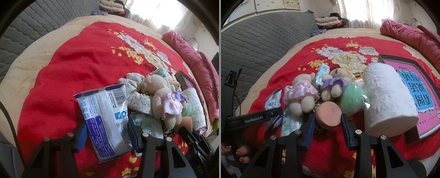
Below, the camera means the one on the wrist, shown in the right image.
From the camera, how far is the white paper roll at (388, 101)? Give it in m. I'd estimate 0.084 metres.
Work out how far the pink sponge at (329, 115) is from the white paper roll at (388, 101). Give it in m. It comes to 0.079 metres.
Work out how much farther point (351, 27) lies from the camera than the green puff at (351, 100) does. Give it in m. It's 1.837 metres farther away.
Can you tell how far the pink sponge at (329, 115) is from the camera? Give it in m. Approximately 0.111 metres.
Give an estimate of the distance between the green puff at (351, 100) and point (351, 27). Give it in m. Estimated: 2.858 metres.
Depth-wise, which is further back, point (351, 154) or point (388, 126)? Point (351, 154) sits farther back.
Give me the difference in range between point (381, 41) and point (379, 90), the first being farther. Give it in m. By about 0.356 metres.
